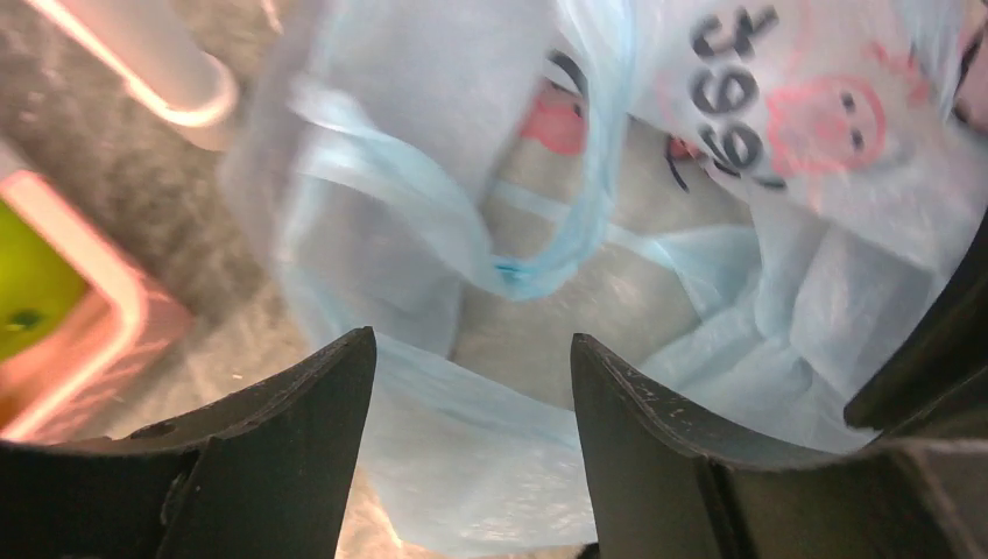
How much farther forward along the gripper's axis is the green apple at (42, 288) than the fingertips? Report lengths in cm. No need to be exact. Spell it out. Four centimetres
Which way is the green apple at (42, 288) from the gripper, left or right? Left
